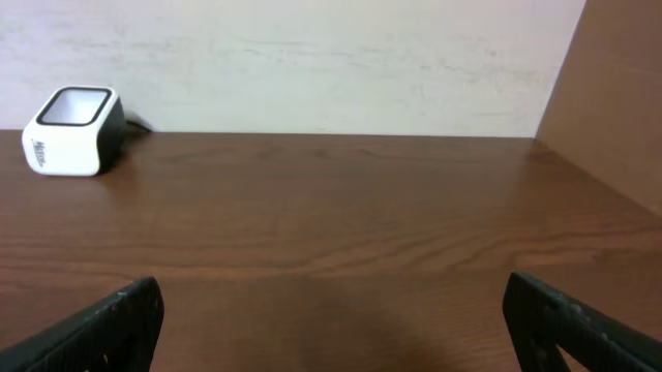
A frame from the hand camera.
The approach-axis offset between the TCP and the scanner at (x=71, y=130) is 32.0 cm.
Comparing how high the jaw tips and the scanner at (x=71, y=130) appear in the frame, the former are lower.
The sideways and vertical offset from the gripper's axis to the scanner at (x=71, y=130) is 31.3 cm left and 3.7 cm down.
